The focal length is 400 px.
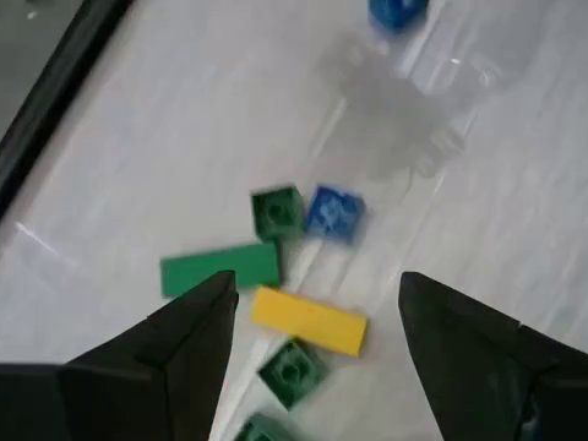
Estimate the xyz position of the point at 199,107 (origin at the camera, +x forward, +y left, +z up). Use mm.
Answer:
(338, 82, 97)

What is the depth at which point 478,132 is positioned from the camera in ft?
0.914

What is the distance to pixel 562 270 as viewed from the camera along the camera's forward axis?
0.815 feet

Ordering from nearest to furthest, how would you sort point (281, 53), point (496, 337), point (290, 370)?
point (496, 337) < point (290, 370) < point (281, 53)

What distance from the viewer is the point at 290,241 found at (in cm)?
29.1

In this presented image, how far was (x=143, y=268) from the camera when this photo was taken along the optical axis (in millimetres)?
315

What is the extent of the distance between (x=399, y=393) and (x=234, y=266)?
0.448ft

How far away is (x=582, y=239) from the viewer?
25.0cm

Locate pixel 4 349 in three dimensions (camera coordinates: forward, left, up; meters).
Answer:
(0.331, 0.255, -0.114)

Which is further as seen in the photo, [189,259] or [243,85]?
[243,85]

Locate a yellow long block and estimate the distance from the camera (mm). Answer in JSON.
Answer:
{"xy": [308, 322], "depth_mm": 259}

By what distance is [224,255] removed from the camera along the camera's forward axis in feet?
0.929

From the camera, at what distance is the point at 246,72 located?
33.4cm

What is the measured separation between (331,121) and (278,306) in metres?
0.144

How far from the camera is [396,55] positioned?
30.6cm

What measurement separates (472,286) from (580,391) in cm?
22.1

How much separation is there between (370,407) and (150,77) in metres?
0.327

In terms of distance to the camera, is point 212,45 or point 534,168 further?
point 212,45
